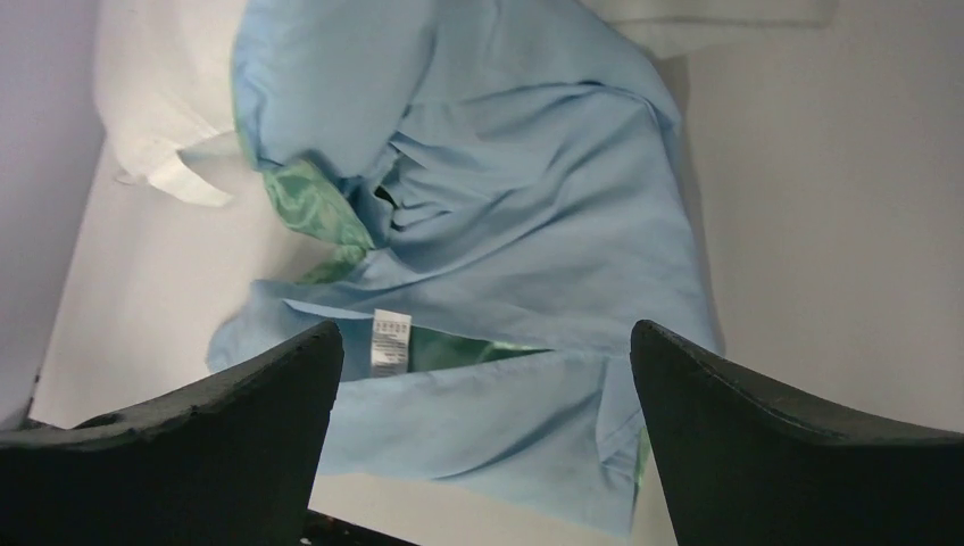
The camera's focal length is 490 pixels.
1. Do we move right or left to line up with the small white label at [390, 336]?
left
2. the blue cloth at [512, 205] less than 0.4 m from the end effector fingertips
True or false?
true
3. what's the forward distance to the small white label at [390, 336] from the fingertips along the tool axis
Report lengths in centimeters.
~13.2 cm
